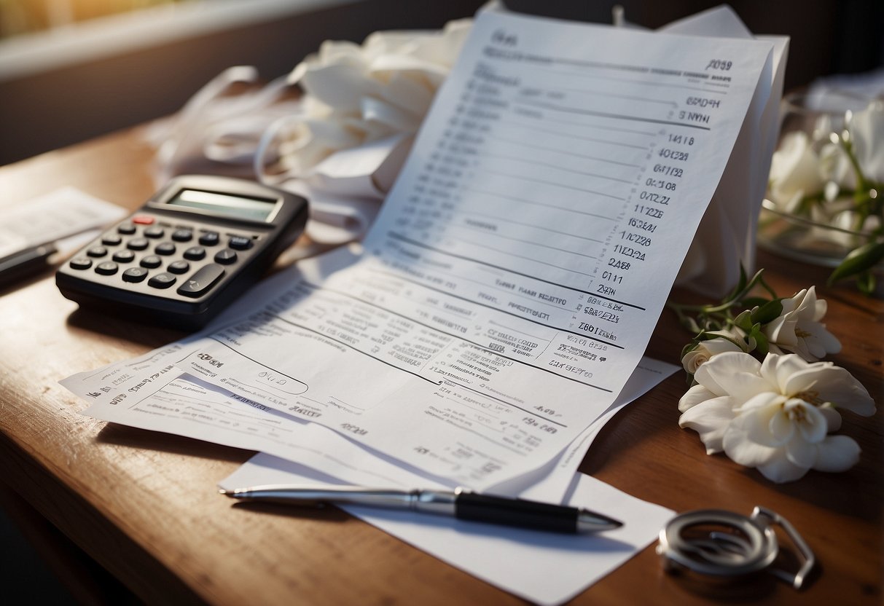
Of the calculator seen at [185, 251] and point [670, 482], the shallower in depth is point [670, 482].
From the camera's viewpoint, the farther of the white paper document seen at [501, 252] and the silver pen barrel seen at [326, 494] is the white paper document.
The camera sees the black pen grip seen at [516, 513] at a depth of 0.380 metres.
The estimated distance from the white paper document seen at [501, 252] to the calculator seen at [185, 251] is 0.140 metres.
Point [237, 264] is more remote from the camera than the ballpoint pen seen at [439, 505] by 0.131 metres.
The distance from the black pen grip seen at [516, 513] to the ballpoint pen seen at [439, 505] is 0.026 metres.
